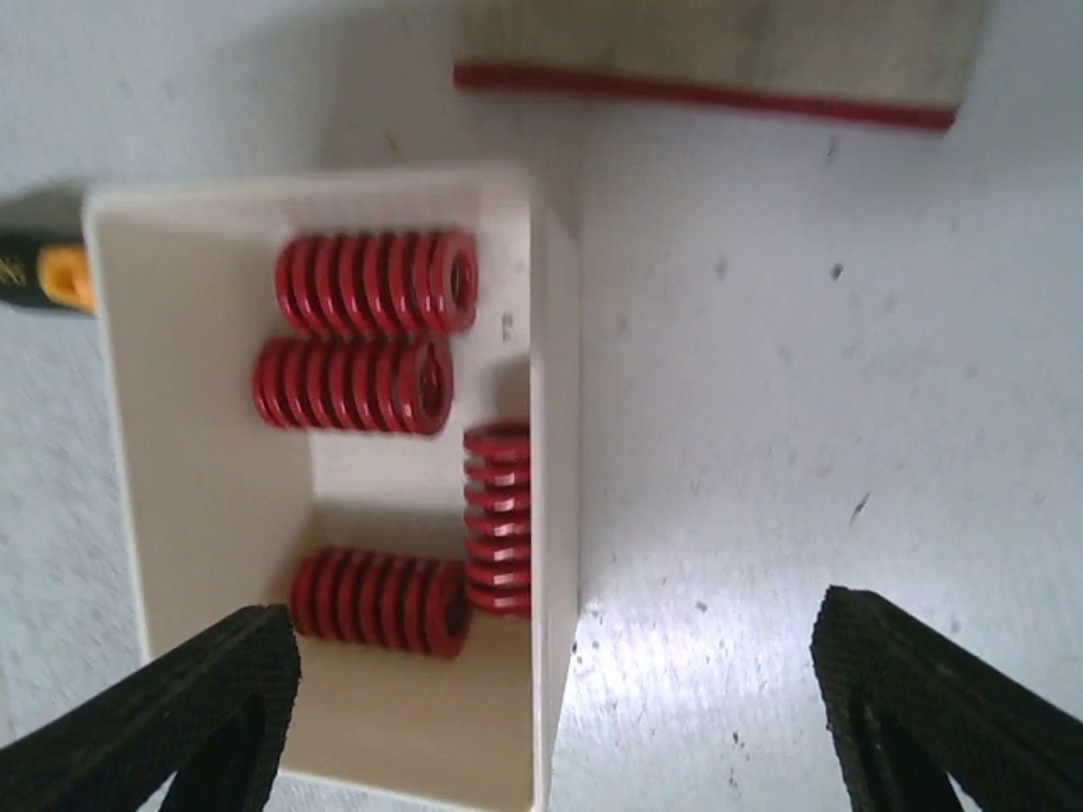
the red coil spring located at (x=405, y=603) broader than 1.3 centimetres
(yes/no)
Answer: yes
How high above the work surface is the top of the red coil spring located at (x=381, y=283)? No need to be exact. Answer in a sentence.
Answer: Measured up from the work surface, the highest point of the red coil spring located at (x=381, y=283) is at 3 centimetres.
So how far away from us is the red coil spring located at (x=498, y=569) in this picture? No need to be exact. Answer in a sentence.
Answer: The image puts the red coil spring located at (x=498, y=569) at a depth of 19 centimetres.
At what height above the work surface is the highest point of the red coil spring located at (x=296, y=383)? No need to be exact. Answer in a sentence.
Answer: Measured up from the work surface, the highest point of the red coil spring located at (x=296, y=383) is at 3 centimetres.
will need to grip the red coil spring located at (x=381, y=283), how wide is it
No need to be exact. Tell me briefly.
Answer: The red coil spring located at (x=381, y=283) measures 3 centimetres across.
